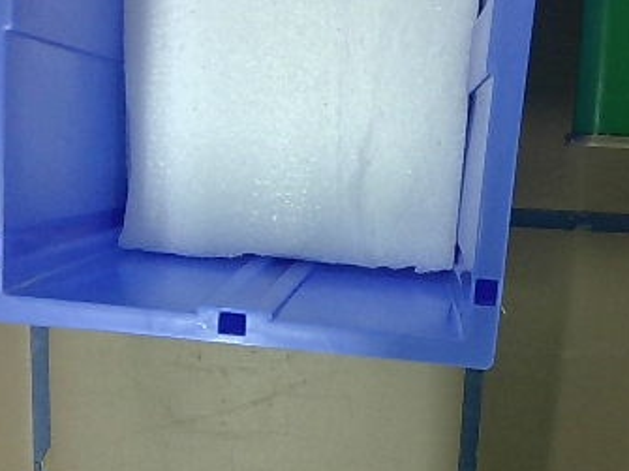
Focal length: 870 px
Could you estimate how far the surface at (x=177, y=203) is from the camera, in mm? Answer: About 435 mm from the camera.
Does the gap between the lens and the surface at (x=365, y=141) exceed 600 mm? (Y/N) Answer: N.
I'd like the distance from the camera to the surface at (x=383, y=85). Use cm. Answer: It's about 41.8 cm away.
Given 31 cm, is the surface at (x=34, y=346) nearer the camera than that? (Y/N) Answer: N.
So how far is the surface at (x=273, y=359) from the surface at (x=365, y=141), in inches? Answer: The distance is about 5.3 in.
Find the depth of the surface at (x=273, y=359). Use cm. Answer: Around 47.7 cm.
